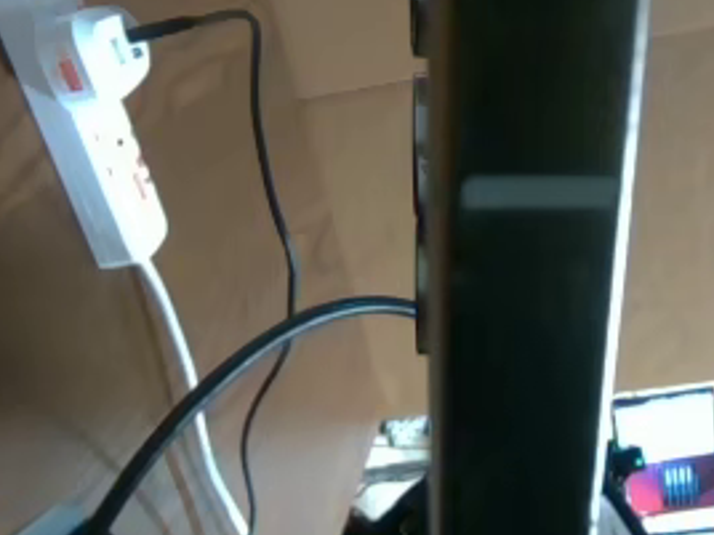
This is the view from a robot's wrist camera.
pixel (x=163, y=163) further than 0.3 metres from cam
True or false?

true

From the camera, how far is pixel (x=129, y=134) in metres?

It's 0.574 metres away.

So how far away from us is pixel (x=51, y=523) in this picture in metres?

Approximately 0.304 metres.

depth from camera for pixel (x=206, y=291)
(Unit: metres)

Somewhere near 0.696 metres.

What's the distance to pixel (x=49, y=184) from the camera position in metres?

Pixel (x=49, y=184) sits about 0.536 metres away.

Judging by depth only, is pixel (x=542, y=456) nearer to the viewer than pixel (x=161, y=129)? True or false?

true

